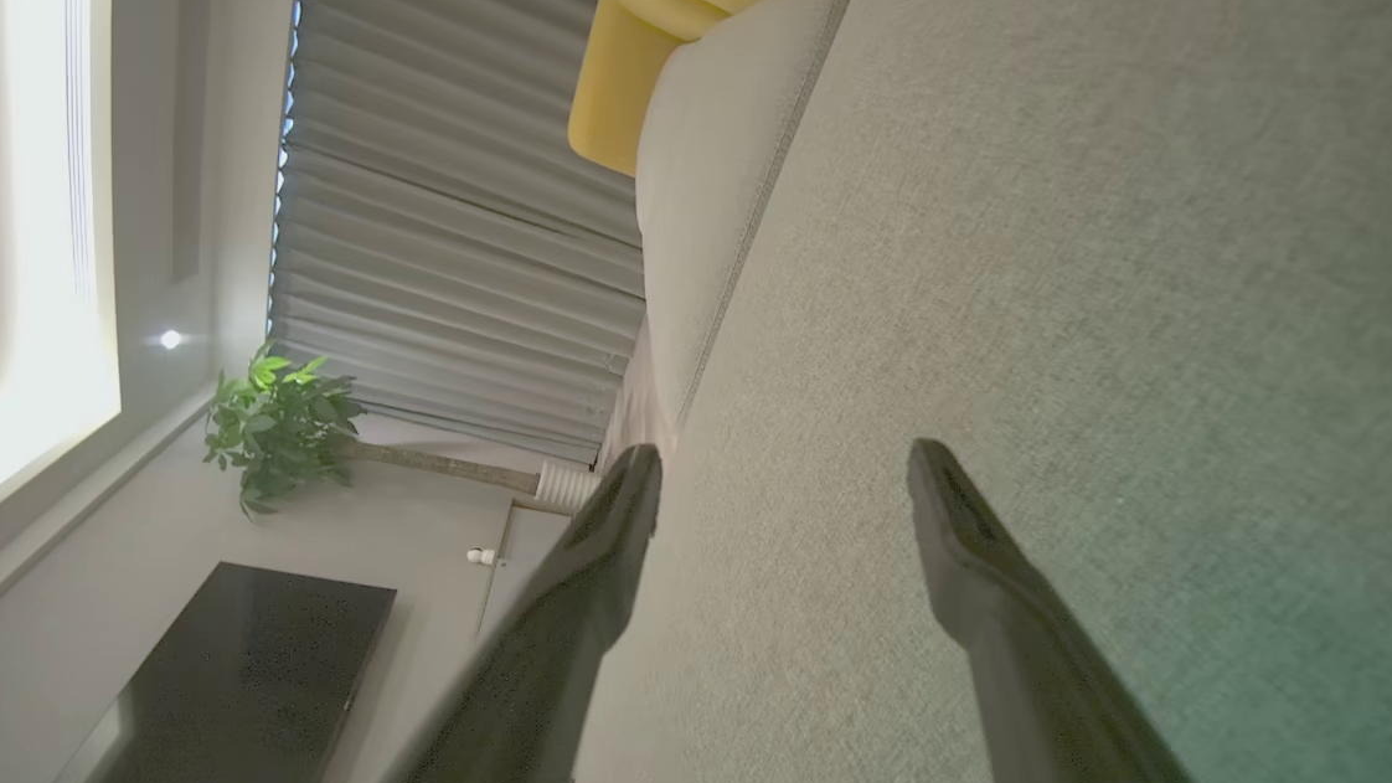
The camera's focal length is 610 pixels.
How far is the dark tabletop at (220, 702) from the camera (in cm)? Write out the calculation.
Real span: about 76.1 cm
Edges: (139, 669), (332, 747)
Span in the image = sqrt((332 - 139)^2 + (747 - 669)^2) = 208 px
Depth = focal length * real span / span in the image = 610 * 76.1 / 208 = 223.2 cm
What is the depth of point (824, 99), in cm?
34.8
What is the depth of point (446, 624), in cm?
291.2
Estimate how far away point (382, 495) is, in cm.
343.1
